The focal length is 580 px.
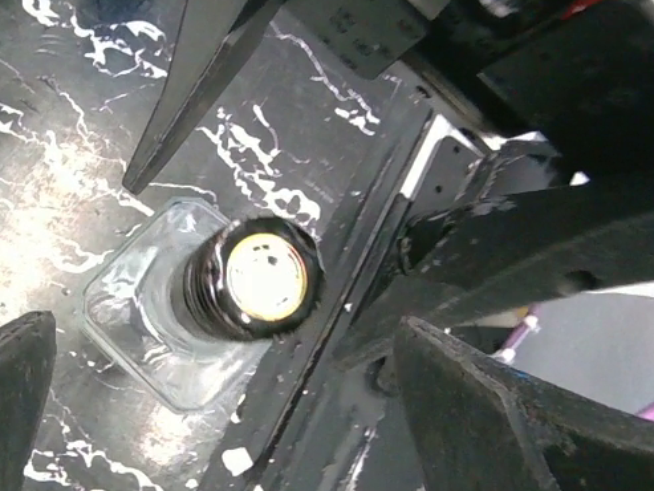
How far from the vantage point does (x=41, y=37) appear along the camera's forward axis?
0.379 m

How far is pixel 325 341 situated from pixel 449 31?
302 millimetres

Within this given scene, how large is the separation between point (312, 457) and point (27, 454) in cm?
32.2

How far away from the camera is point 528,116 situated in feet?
0.509

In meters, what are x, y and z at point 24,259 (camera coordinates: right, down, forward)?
(-0.199, 0.009, 0.352)

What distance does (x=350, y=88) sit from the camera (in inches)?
18.83

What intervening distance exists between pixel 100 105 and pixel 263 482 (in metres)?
0.292

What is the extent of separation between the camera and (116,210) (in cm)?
38.3

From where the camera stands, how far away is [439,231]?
0.448 metres

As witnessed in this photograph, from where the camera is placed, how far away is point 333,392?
1.421ft

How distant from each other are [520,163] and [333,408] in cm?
21.2

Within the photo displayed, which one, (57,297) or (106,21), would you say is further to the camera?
(106,21)

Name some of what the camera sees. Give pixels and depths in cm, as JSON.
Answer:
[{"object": "cap", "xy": [267, 275], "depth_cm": 12.7}]

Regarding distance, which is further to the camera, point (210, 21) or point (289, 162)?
point (289, 162)

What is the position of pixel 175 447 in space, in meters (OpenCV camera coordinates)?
(-0.103, 0.137, 0.375)

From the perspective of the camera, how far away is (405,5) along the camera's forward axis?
15.3 centimetres

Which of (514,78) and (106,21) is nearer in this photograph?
(514,78)

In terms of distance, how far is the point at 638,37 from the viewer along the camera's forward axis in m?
0.118
